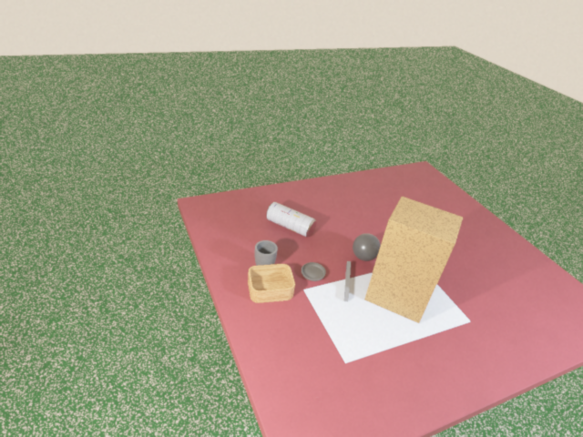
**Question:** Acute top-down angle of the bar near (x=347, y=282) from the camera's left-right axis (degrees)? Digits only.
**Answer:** 81

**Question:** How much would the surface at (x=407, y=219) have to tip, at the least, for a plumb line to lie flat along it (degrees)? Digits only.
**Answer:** 90

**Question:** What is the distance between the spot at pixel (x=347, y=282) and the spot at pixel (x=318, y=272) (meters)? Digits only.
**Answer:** 0.078

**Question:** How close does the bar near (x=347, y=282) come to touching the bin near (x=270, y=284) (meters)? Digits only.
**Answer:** 0.118

